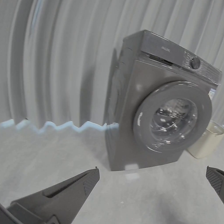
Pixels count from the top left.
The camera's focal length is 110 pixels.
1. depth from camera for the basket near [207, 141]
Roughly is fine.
78 centimeters
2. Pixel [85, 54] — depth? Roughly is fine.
83 centimeters
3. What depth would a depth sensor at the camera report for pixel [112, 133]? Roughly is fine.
73 centimeters
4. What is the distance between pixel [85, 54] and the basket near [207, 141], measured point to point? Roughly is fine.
127 centimeters
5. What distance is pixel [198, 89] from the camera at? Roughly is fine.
45 centimeters
